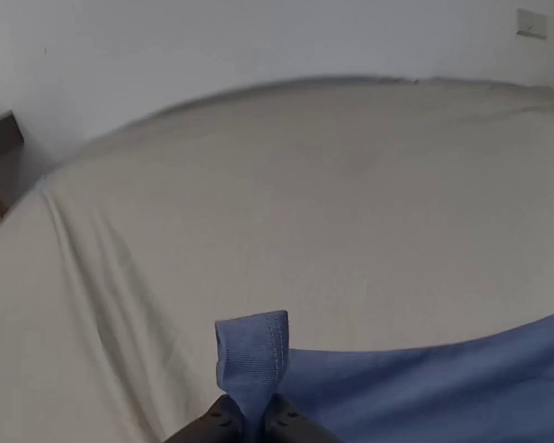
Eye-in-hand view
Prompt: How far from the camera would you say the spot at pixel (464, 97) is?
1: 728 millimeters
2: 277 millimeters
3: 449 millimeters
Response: 1

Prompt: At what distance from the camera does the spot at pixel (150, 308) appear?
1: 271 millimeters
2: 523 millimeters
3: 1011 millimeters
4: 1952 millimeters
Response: 1

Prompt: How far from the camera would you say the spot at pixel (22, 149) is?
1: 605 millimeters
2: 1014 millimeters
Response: 2

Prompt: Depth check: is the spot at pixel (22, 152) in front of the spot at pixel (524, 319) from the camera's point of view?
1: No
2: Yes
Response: 1

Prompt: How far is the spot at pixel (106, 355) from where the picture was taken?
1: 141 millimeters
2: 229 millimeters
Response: 2

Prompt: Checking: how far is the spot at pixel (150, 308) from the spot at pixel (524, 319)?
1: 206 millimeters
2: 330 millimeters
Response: 2

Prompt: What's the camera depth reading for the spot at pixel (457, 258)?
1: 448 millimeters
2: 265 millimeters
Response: 2

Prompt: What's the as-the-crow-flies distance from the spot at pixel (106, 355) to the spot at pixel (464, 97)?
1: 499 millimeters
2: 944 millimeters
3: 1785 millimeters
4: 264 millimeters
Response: 2

